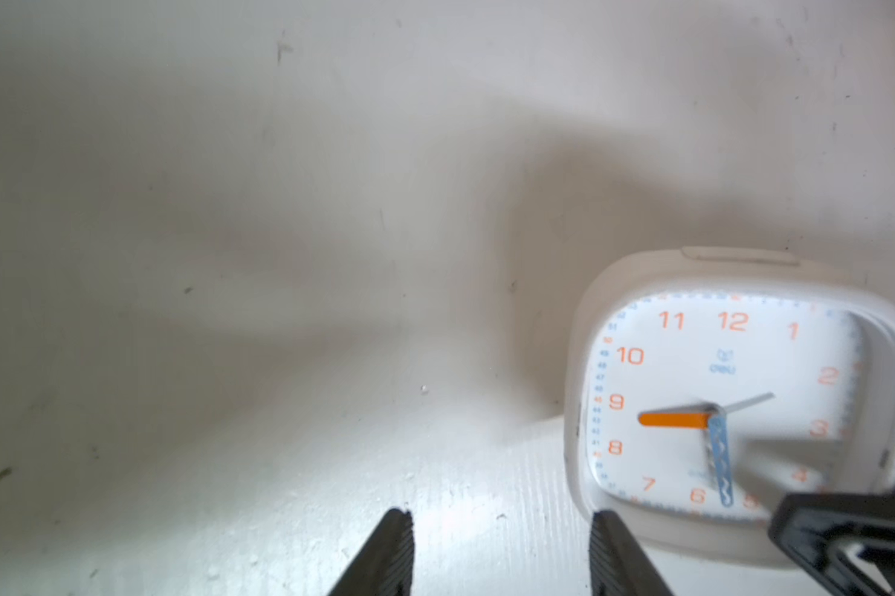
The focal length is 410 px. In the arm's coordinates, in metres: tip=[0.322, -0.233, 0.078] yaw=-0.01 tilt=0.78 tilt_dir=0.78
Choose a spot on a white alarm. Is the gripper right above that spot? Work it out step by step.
White alarm: pixel (749, 374)
Spot straight below the gripper: (407, 461)
Error right in the image ≈ 0.090 m
Error up in the image ≈ 0.030 m
Image right, in the arm's axes = (cos(yaw), sin(yaw)) = (cos(-0.01), sin(-0.01)) = (1.000, -0.010)
Image up, in the arm's axes = (-sin(yaw), cos(yaw)) = (0.010, 1.000)
Move = error right × image right + error up × image up = 0.090 × (1.000, -0.010) + 0.030 × (0.010, 1.000) = (0.090, 0.029) m
New position = tip + move = (0.322, -0.233) + (0.090, 0.029) = (0.412, -0.204) m
Length of the move = √(0.090² + 0.029²) = 0.095 m
Lined up (within 0.02 m)? 0.095 ≥ 0.02, so no
